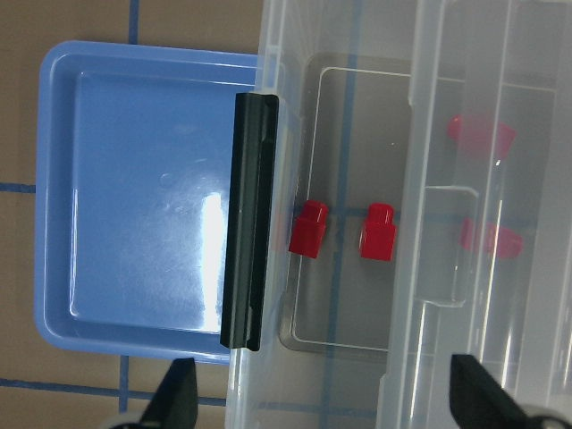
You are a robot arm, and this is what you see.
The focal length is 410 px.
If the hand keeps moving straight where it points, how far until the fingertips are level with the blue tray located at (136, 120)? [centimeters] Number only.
30.6

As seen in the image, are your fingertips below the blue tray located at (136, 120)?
yes

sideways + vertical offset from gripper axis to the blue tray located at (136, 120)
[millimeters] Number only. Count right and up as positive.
(-180, 128)

